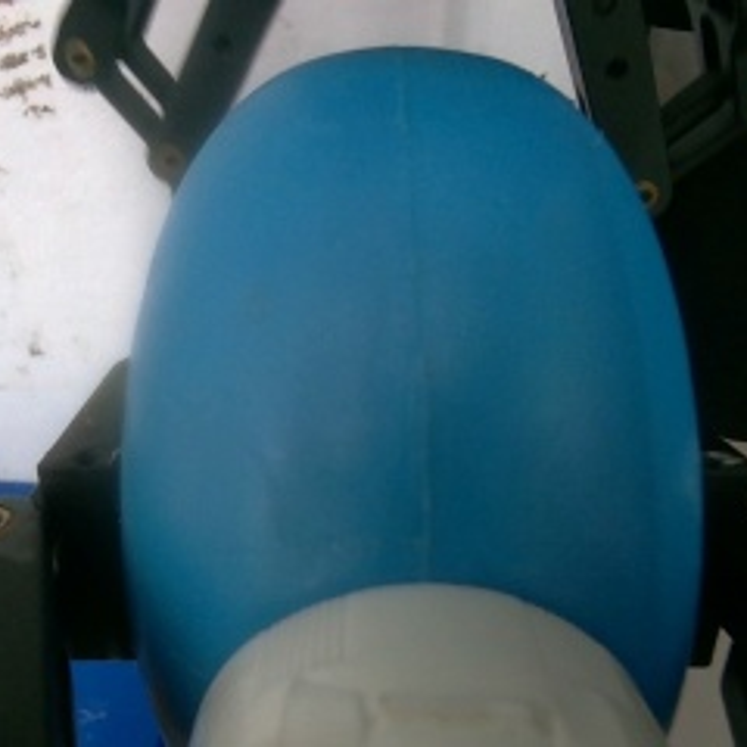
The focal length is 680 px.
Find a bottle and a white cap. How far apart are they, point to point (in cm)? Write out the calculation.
Bottle: pixel (418, 387), depth ≈ 6.4 cm
White cap: pixel (418, 689), depth ≈ 5.0 cm
Gap across the image ≈ 2.2 cm
Depth gap = 6.4 - 5.0 = 1.4 cm
Straight-line distance = √(gap across the image² + depth gap²) = √(2.2² + 1.4²) = 2.6 cm
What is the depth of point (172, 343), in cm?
7.1
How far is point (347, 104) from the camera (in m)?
0.072
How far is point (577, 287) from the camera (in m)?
0.066
